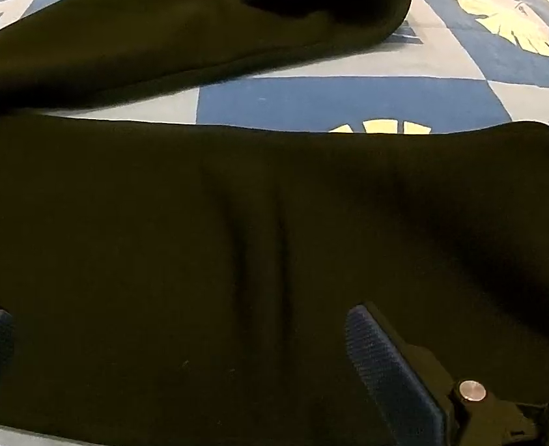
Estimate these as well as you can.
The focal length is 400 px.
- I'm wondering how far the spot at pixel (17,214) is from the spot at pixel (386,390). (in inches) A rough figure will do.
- 8 in
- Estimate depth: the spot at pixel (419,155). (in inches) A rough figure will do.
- 8 in
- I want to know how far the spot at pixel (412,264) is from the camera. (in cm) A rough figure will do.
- 19 cm
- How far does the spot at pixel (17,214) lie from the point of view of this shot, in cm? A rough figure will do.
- 20 cm
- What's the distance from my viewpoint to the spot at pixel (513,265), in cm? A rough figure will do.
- 17 cm
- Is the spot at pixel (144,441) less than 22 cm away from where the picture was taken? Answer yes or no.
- yes
